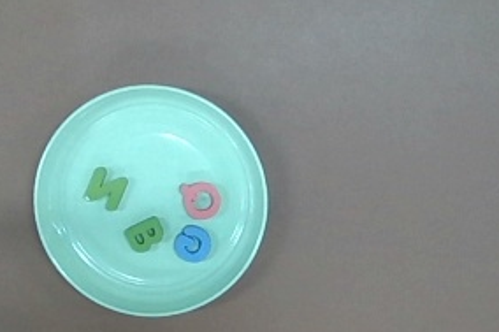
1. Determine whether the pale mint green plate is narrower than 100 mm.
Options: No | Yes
No
